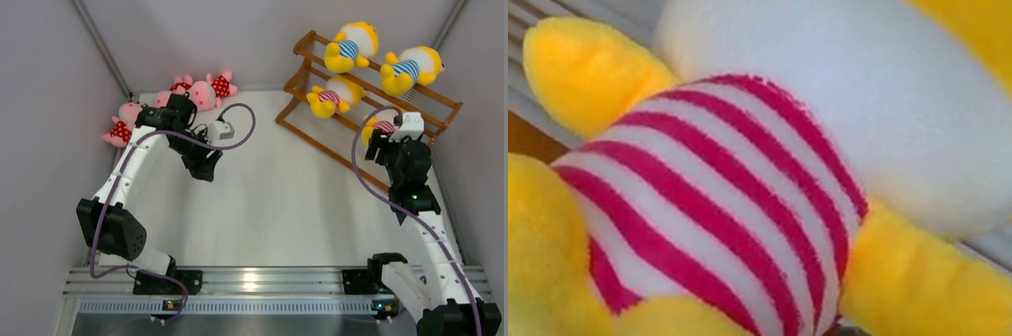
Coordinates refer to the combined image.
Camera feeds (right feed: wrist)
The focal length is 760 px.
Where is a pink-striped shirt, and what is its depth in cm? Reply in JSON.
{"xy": [820, 138], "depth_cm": 17.2}
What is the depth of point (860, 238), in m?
0.17
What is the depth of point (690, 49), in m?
0.19
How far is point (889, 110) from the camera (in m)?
0.17
